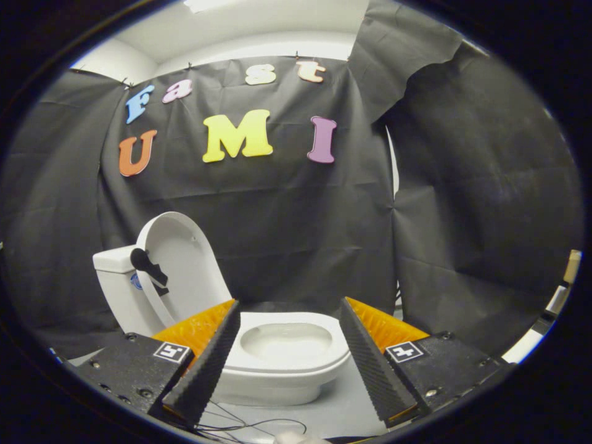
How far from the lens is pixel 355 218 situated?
1067mm

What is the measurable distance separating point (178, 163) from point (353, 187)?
3.343 feet

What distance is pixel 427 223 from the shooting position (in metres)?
0.69

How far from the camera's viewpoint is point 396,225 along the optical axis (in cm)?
89.1

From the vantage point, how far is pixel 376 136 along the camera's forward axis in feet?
3.04

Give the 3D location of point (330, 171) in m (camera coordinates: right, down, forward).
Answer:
(0.194, -0.325, 1.063)

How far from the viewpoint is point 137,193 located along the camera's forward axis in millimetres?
964

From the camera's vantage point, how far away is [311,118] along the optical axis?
1.01 metres

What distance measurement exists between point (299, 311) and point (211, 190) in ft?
3.30

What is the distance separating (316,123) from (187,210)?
936 millimetres

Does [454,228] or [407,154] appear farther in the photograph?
[407,154]

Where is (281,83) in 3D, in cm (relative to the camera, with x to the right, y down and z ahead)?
(-8.8, -102.9, 97.2)

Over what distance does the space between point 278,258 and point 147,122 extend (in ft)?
4.66

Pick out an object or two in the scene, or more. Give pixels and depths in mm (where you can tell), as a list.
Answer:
- rounded white plastic toilet lid (182, 264)
- white cistern (118, 290)
- small white ceramic toilet (263, 351): 493 mm

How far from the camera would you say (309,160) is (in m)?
1.04

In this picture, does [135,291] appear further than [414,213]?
No

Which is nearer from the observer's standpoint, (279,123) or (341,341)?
(341,341)

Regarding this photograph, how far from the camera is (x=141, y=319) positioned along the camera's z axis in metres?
0.28
